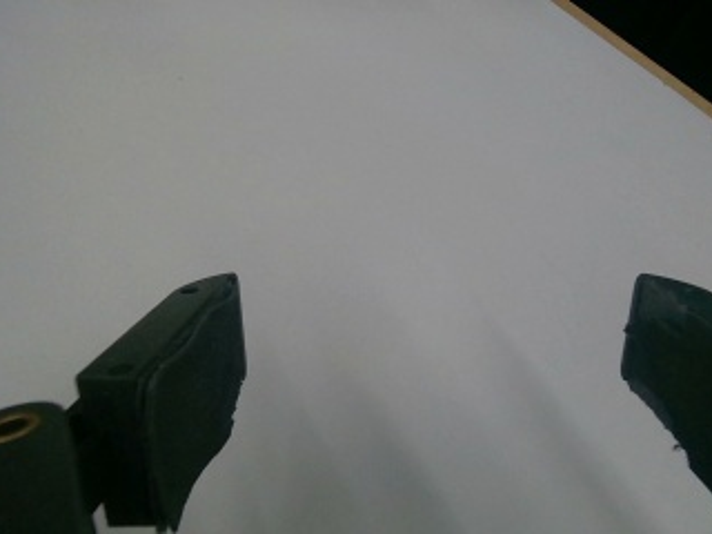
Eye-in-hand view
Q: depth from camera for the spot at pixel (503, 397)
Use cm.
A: Around 14.9 cm.
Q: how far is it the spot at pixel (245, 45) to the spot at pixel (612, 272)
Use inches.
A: Estimated: 8.1 in.
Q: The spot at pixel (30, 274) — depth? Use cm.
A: Depth: 14.1 cm.
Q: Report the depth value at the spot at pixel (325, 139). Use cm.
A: Somewhere near 21.1 cm.
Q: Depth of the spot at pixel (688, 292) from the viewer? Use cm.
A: Depth: 8.1 cm.
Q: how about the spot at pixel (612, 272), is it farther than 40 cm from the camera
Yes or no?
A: No
